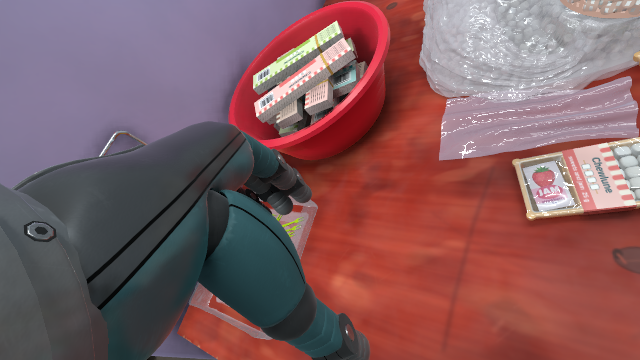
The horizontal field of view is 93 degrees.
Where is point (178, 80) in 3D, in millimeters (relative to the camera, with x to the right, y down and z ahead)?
(-228, -160, 487)

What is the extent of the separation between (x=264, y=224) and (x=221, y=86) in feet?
1.709

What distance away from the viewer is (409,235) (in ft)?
1.213

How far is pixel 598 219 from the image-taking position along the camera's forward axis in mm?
283

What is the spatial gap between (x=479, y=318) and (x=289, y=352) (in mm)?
225

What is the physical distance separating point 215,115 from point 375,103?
28.7cm

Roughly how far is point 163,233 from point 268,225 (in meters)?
0.035

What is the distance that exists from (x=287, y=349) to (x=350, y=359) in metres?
0.287

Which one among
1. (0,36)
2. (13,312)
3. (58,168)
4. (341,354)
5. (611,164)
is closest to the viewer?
(13,312)

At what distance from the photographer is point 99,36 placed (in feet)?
1.311

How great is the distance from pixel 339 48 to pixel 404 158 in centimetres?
18.3

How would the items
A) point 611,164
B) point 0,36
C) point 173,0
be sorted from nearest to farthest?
point 611,164
point 0,36
point 173,0

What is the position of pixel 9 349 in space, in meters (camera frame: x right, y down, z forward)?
(-0.035, 0.019, 0.034)

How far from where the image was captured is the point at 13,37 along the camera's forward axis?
0.335 metres

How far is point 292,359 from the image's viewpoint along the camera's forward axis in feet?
1.218

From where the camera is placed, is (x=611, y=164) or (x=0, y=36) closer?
(x=611, y=164)

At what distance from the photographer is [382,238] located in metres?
0.386

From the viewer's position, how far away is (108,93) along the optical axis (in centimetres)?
41.0

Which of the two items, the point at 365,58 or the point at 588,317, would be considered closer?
the point at 588,317

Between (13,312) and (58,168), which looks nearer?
(13,312)

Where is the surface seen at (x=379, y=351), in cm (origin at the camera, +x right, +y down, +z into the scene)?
(6.4, 18.5, 32.5)

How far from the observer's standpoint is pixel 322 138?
1.405ft

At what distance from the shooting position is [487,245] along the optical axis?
0.320 metres
